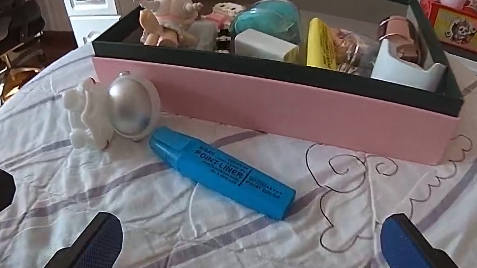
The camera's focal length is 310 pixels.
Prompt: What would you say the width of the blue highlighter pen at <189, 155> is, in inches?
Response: 0.9 inches

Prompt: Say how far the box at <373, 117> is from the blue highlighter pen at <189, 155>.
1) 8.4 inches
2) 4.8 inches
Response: 2) 4.8 inches

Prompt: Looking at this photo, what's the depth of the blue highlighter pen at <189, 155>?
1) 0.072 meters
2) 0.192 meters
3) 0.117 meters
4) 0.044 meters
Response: 2) 0.192 meters

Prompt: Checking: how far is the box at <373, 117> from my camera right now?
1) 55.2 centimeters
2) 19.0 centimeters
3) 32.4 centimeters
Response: 2) 19.0 centimeters

